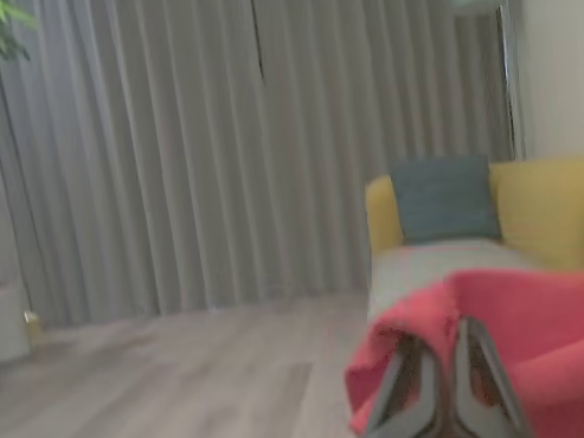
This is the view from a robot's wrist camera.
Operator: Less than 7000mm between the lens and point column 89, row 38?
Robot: Yes
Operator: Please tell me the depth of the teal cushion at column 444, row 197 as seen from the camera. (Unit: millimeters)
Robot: 2554mm
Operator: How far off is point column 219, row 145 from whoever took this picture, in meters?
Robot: 3.677m
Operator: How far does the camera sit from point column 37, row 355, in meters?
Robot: 3.213m
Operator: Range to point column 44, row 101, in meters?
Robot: 3.804m
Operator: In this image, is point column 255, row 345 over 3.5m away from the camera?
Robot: No
